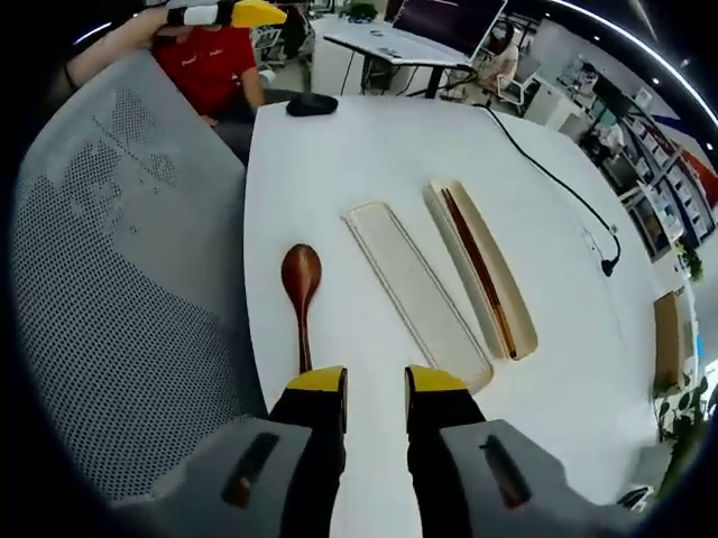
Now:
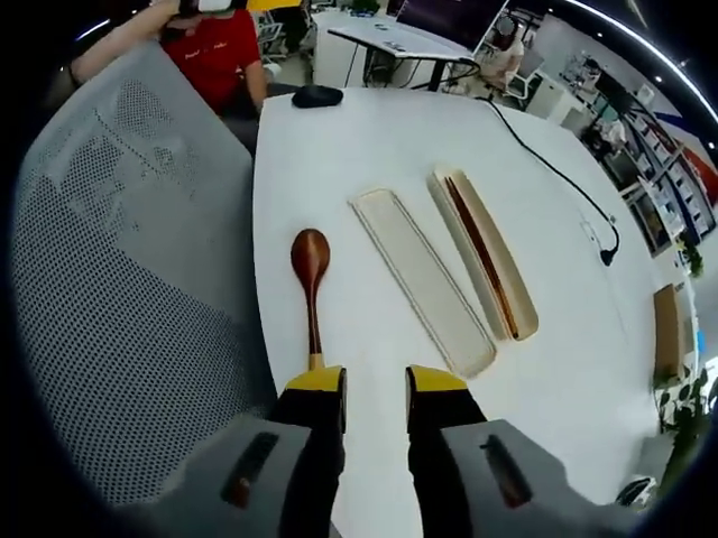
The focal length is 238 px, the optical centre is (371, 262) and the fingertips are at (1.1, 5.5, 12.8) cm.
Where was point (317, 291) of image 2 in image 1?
[307, 309]
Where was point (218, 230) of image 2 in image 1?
[210, 235]
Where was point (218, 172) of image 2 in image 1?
[210, 179]
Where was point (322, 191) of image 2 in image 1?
[315, 202]
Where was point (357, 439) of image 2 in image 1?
[355, 441]
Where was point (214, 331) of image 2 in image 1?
[207, 334]
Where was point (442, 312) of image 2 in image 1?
[438, 331]
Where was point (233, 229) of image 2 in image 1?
[225, 235]
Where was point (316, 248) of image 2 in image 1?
[308, 265]
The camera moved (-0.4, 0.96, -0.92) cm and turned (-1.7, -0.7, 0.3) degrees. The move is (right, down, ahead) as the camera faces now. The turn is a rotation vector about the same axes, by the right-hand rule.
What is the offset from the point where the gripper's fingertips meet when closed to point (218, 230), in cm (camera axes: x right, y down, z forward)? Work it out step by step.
In image 1: (210, 235)
Lens distortion: too large to triangulate
Depth ≈ 21.3 cm
Right of the camera ≈ -16.2 cm
Down from the camera ≈ -3.4 cm
From the fingertips = (right, down, depth) − fingertips = (-16.2, -3.4, 21.3) − (1.1, 5.5, 12.8) = (-17.3, -8.9, 8.5) cm
If I closed now, would that point be between the fingertips? no
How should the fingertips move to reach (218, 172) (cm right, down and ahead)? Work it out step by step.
In image 1: (210, 179)
Lens distortion: too large to triangulate
Depth ≈ 22.4 cm
Right of the camera ≈ -18.1 cm
Down from the camera ≈ -10.7 cm
From the fingertips = (right, down, depth) − fingertips = (-18.1, -10.7, 22.4) − (1.1, 5.5, 12.8) = (-19.2, -16.2, 9.6) cm
If I closed now, would that point be between the fingertips? no
